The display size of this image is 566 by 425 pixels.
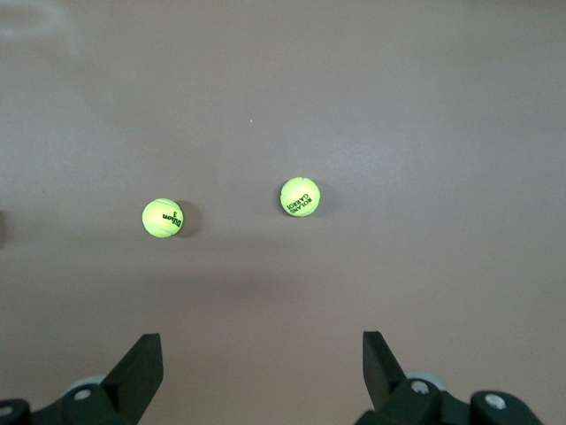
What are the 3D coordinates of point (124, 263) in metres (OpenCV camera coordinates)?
(-0.307, 0.094, 0.649)

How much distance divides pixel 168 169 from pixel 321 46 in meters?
0.358

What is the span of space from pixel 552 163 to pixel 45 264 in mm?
964

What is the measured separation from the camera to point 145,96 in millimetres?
626

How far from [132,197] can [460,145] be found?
61.2 cm

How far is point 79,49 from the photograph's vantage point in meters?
0.624

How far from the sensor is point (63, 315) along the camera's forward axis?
2.163ft

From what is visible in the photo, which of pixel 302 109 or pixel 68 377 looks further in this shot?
pixel 68 377

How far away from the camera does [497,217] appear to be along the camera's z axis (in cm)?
62.4

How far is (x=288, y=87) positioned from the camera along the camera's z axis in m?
0.619

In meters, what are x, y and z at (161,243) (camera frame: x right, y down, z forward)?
(-0.234, 0.055, 0.645)

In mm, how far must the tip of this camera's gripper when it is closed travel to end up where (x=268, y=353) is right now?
534

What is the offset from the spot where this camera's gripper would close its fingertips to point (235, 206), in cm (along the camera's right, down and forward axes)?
(-8.1, -7.3, 47.4)

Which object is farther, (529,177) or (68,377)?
(68,377)

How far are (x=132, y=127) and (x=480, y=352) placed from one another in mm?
780

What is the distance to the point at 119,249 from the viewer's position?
64.8 cm

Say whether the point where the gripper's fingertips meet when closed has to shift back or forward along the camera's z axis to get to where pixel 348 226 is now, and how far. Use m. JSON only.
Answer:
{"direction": "forward", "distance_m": 0.470}

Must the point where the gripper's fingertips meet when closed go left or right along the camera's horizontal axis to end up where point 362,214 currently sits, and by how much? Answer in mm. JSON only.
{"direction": "right", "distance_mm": 153}

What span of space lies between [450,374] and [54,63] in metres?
0.945

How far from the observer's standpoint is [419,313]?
642 mm

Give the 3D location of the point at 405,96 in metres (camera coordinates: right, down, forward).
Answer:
(0.217, -0.212, 0.614)

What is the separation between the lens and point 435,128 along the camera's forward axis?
61.6 centimetres

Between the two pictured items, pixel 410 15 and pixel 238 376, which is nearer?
pixel 410 15

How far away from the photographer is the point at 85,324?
0.660m

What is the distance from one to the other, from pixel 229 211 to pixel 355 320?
31.5cm
